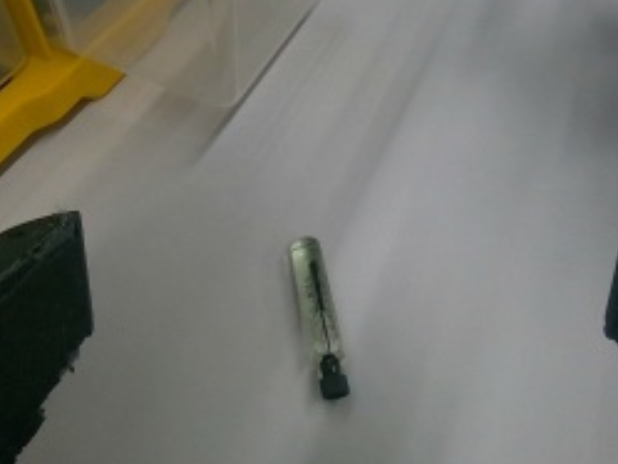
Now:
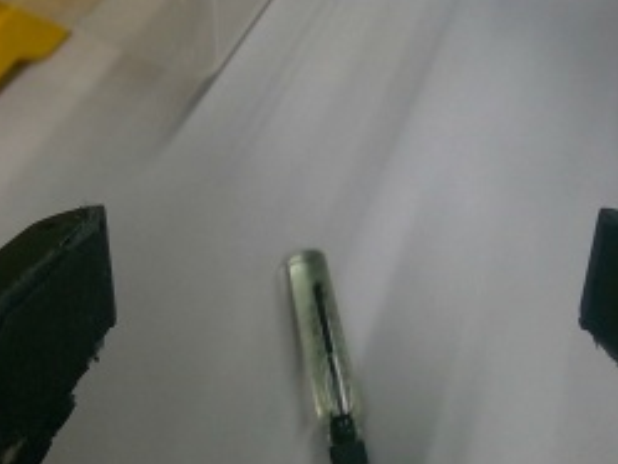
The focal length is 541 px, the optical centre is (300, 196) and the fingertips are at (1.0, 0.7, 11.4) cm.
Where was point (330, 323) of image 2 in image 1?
[323, 289]
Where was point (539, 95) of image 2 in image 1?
[499, 124]
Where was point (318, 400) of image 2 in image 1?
[313, 347]
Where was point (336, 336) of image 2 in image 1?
[327, 299]
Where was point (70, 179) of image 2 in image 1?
[120, 189]
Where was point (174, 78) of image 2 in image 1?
[205, 109]
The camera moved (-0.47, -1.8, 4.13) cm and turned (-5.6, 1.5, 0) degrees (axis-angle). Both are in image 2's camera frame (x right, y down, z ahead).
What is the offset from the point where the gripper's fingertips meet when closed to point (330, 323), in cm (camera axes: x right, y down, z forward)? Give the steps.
Match in image 1: (323, 289)
Lens distortion: small
With the camera's turn undone = (323, 289) rotated by (5.6, -1.5, 0) degrees = (309, 235)
Disparity in y = 235 - 323 = -88 px
Pixels from centre = 235 - 196 = 39 px
Depth = (focal length · move down - pixels from centre · move ahead) / disparity = (541 · (-1.8) - 39 · 4.13) / (-88) = (-973.8 - 161.07) / (-88) = -1134.87 / (-88) = 12.9 cm
Right of the camera = (x - centre x) · depth / focal length = (330 - 300) · 12.9 / 541 = 0.7 cm
Down from the camera = (y - centre y) · depth / focal length = (323 - 196) · 12.9 / 541 = 3.0 cm
Offset = (right, down, depth) - fingertips = (0.7, 3.0, 12.9) - (1.0, 0.7, 11.4) = (-0.3, 2.3, 1.5) cm
Would the fingertips close on that exact spot? no
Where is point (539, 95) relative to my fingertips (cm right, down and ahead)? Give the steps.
Match in image 1: (499, 124)
Lens distortion: small
With the camera's turn undone = (499, 124) rotated by (5.6, -1.5, 0) degrees = (486, 70)
Disparity in x = 486 - 539 = -53 px
Pixels from centre = 486 - 300 = 186 px
Depth = (focal length · move right - pixels from centre · move ahead) / disparity = (541 · (-0.47) - 186 · 4.13) / (-53) = (-254.27 - 768.18) / (-53) = -1022.45 / (-53) = 19.3 cm
Right of the camera = (x - centre x) · depth / focal length = (539 - 300) · 19.3 / 541 = 8.5 cm
Down from the camera = (y - centre y) · depth / focal length = (95 - 196) · 19.3 / 541 = -3.6 cm
Offset = (right, down, depth) - fingertips = (8.5, -3.6, 19.3) - (1.0, 0.7, 11.4) = (7.5, -4.3, 7.9) cm
Would the fingertips close on that exact spot? no
